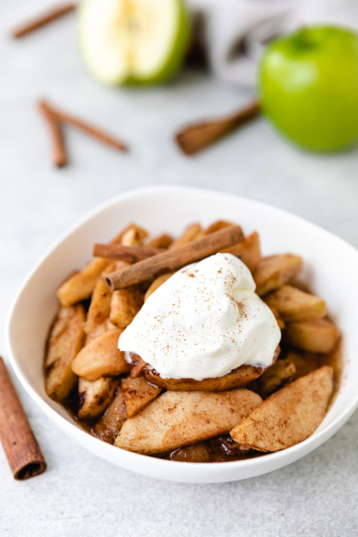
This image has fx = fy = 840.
Query: What's the actual width across the cooked apple slice near (184,419), in centimeters?
Result: 2.3
Query: What is the depth value of the cinnamon stick near (174,258), in centimeters?
Result: 40.8
Query: To grasp the whipped cream dollop, what opening width is needed, in centimeters?
Result: 6.7
Query: Before I do anything, I need to know how wide the cinnamon stick near (174,258) is. Measure in centimeters.
Result: 0.9
Query: Give the true size of the cinnamon stick near (174,258) along its longest axis. Measure in centimeters.
Result: 7.0
Query: So how long's the cooked apple slice near (184,419), in centimeters?
Result: 6.5
Query: The cinnamon stick near (174,258) and the cooked apple slice near (184,419): distance, in centimeters?
Result: 8.6
